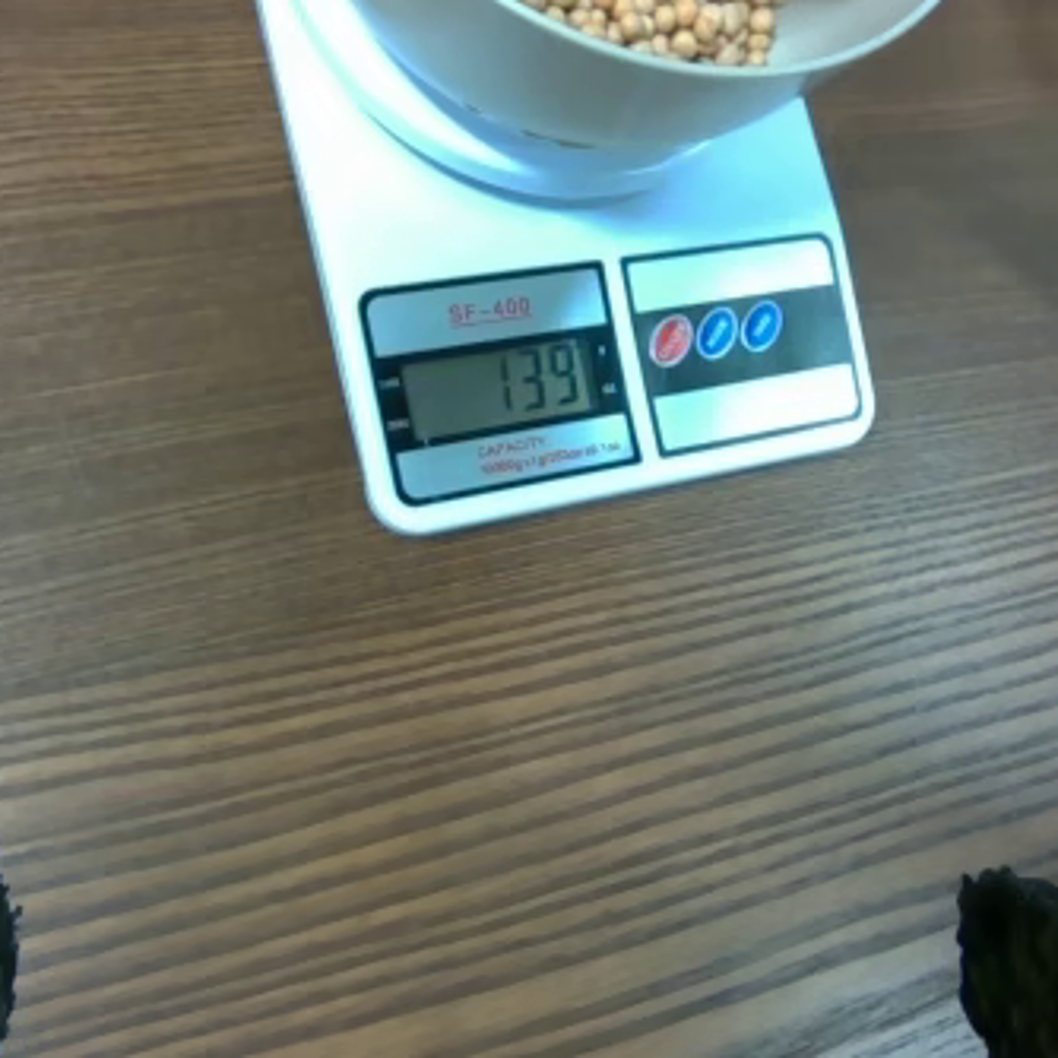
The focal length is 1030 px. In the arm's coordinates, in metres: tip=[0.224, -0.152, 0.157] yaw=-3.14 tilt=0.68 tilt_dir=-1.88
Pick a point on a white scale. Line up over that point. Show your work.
White scale: pixel (597, 350)
Spot straight below the gripper: (343, 817)
Gap right in the image ≈ 0.060 m
Gap up in the image ≈ 0.122 m
Image right, in the arm's axes = (cos(yaw), sin(yaw)) = (cos(-3.14), sin(-3.14)) = (-1.000, -0.002)
Image up, in the arm's axes = (-sin(yaw), cos(yaw)) = (0.002, -1.000)
Move = gap right × image right + gap up × image up = 0.060 × (-1.000, -0.002) + 0.122 × (0.002, -1.000) = (-0.060, -0.122) m
Target = tip + move = (0.224, -0.152) + (-0.060, -0.122) = (0.164, -0.274) m
Length of the move = √((-0.060)² + (-0.122)²) = 0.136 m
Already lined up (within 0.02 m)? 0.136 ≥ 0.02, so no
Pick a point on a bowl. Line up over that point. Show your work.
Bowl: pixel (549, 80)
Spot straight below the gripper: (343, 817)
Gap right in the image ≈ 0.026 m
Gap up in the image ≈ 0.149 m
Image right, in the arm's axes = (cos(yaw), sin(yaw)) = (cos(-3.14), sin(-3.14)) = (-1.000, -0.002)
Image up, in the arm's axes = (-sin(yaw), cos(yaw)) = (0.002, -1.000)
Move = gap right × image right + gap up × image up = 0.026 × (-1.000, -0.002) + 0.149 × (0.002, -1.000) = (-0.026, -0.149) m
Target = tip + move = (0.224, -0.152) + (-0.026, -0.149) = (0.198, -0.301) m
Length of the move = √((-0.026)² + (-0.149)²) = 0.151 m
Already lined up (within 0.02 m)? 0.151 ≥ 0.02, so no
